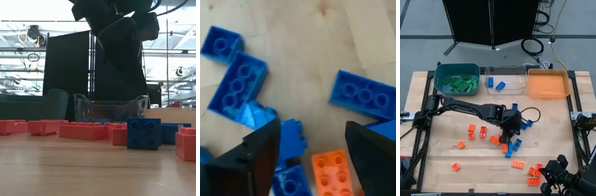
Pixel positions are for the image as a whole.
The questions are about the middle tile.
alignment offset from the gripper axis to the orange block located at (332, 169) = Right by 1.9 centimeters, down by 5.7 centimeters.
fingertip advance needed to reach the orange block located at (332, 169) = 3.0 centimeters.
